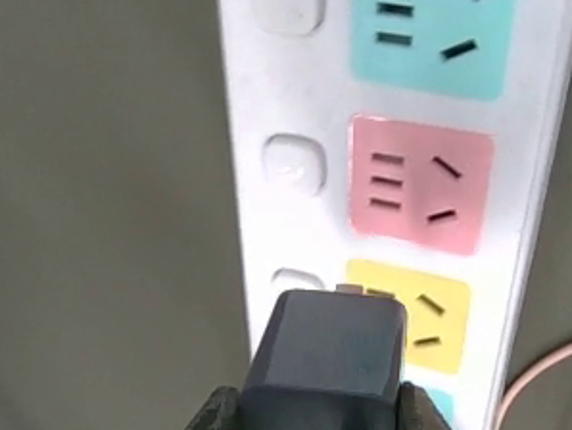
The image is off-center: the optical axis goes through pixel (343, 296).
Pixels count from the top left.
Query: The camera defines the axes x right, y down, z forward. What's the position of the grey plug relative to it in mm?
Result: [-2, 14, 132]
